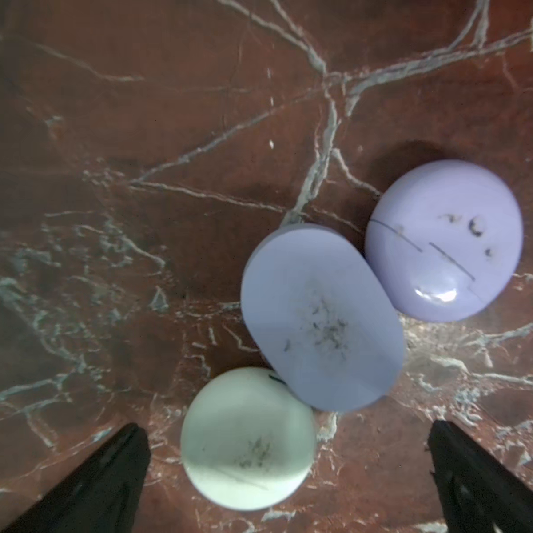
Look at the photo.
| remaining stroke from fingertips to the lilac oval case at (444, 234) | 2 centimeters |
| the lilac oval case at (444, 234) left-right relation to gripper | right |
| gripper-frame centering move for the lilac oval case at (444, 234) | 5 centimeters right, then 6 centimeters up |
